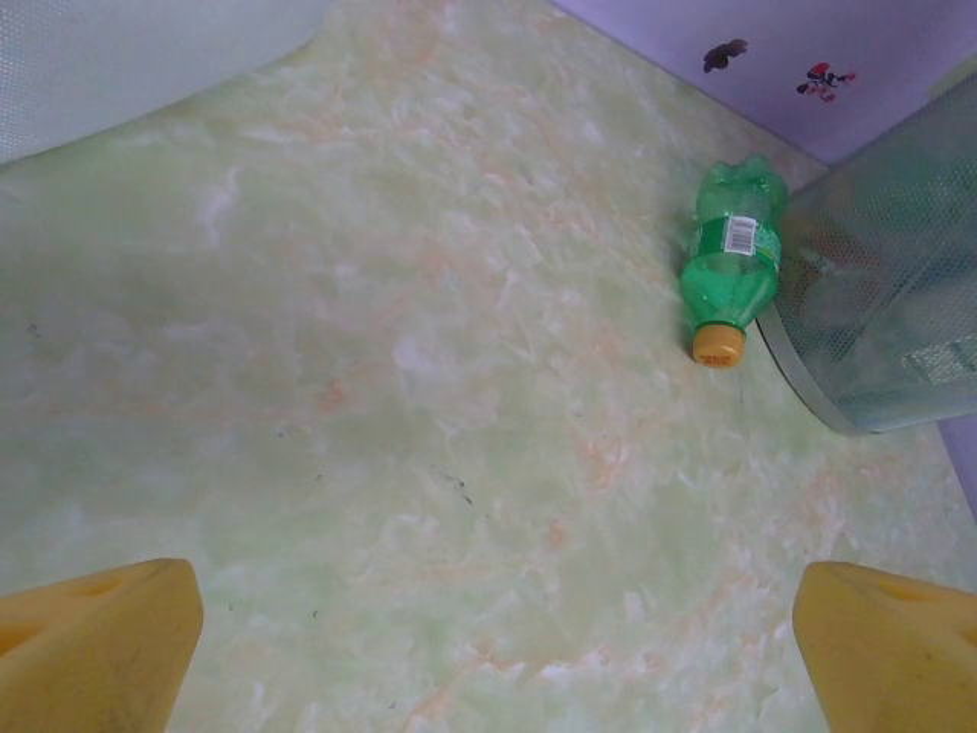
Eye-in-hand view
- How much distance separates the camera from the orange cap?
- Approximately 36.6 cm.
- please estimate depth for the bottle
- Approximately 37.8 cm.
- How broad is the bottle?
- Approximately 5.6 cm.
- How much jaw opening does the orange cap require?
- Approximately 3.1 cm.
